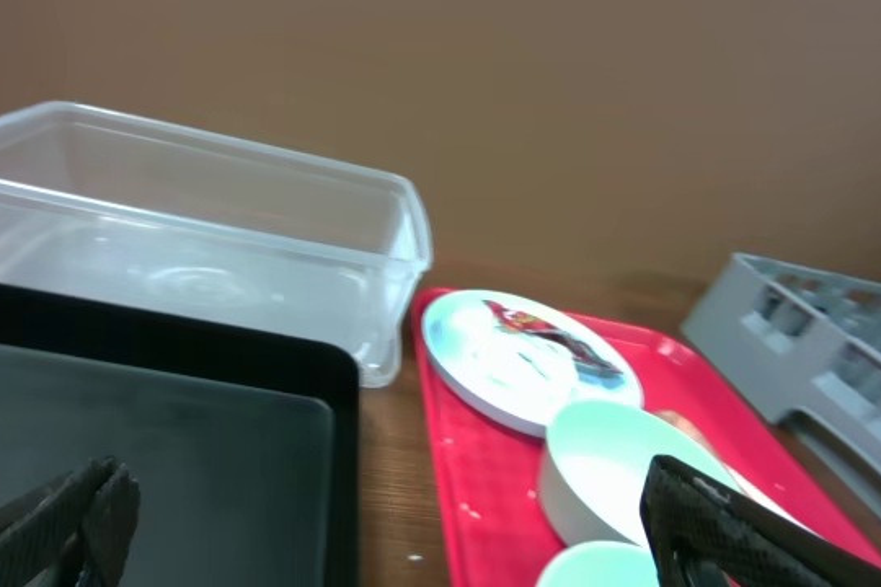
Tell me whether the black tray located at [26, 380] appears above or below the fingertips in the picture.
In the picture, the black tray located at [26, 380] is above the fingertips.
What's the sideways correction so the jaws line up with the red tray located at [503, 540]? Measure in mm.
Something like 65mm right.
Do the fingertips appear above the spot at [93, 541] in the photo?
Yes.
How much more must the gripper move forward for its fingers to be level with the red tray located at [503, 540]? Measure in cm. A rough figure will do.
It's 13cm.
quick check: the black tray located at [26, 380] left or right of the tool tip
Going by the photo, left.
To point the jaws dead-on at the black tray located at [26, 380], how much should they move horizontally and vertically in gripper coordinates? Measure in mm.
It's 212mm left and 108mm down in the gripper's frame.
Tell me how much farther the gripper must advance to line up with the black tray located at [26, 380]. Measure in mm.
Approximately 183mm.
